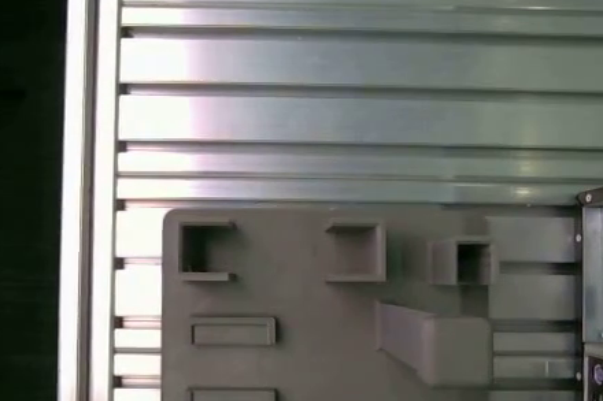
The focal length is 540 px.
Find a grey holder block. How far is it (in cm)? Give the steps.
Location: (448, 351)
Edge pixels: (427, 384), (438, 317)
Size in the image = √((438 − 427)² + (384 − 317)²) = 68 px
True size ≈ 2.8 cm
Depth = focal length × true size ÷ size in the image = 540 × 2.8 ÷ 68 = 22.2 cm
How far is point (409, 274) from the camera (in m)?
0.363
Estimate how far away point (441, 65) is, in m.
0.373
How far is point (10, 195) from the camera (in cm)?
120.5
